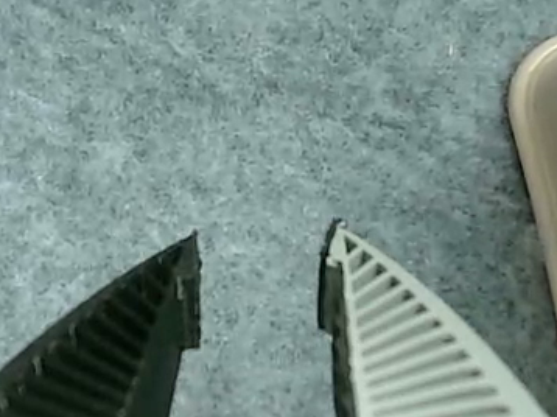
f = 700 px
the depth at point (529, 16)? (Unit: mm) Approx. 180 mm
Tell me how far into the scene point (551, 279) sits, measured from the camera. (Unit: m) Approx. 0.178 m
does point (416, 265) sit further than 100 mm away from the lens Yes
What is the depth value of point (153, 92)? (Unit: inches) Approx. 6.8 in
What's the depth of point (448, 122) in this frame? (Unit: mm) Approx. 179 mm
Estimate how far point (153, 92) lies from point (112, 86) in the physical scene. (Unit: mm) Approx. 10 mm
